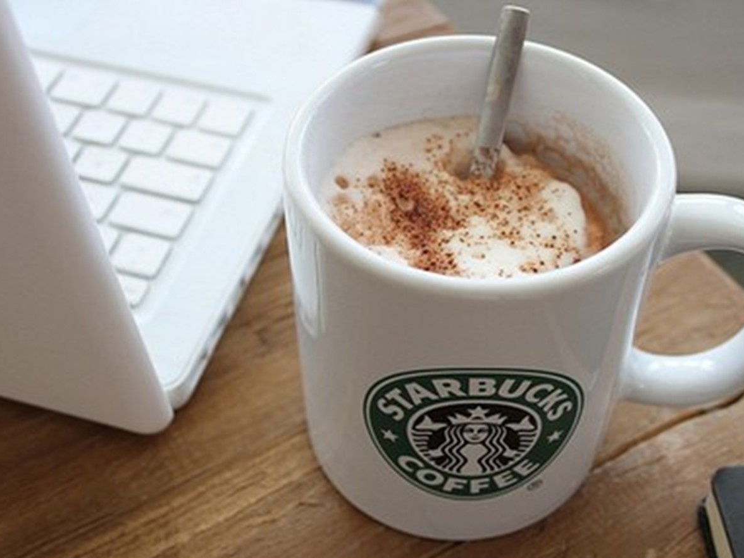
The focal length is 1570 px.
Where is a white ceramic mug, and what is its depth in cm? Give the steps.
Pixel: (498, 347)
Opposite edges: (328, 475), (665, 141)
Size in the image = sqrt((665 - 328)^2 + (475 - 141)^2) = 474 px
Real size ≈ 10.9 cm
Depth = focal length * real size / size in the image = 1570 * 10.9 / 474 = 36.1 cm
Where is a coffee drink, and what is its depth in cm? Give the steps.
Pixel: (458, 208)
Opposite edges: (328, 179), (616, 234)
Size in the image = sqrt((616 - 328)^2 + (234 - 179)^2) = 293 px
Real size ≈ 7.0 cm
Depth = focal length * real size / size in the image = 1570 * 7.0 / 293 = 37.5 cm
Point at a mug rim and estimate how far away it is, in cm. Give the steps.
Pixel: (476, 285)
Opposite edges: (284, 166), (671, 198)
Size in the image = sqrt((671 - 284)^2 + (198 - 166)^2) = 388 px
Real size ≈ 8.4 cm
Depth = focal length * real size / size in the image = 1570 * 8.4 / 388 = 34.0 cm
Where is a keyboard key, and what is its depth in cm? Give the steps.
Pixel: (166, 179)
Opposite edges: (124, 172), (209, 183)
Size in the image = sqrt((209 - 124)^2 + (183 - 172)^2) = 86 px
Real size ≈ 2.5 cm
Depth = focal length * real size / size in the image = 1570 * 2.5 / 86 = 45.6 cm
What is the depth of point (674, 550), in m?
0.399
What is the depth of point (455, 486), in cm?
37.3
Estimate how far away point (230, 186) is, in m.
0.456
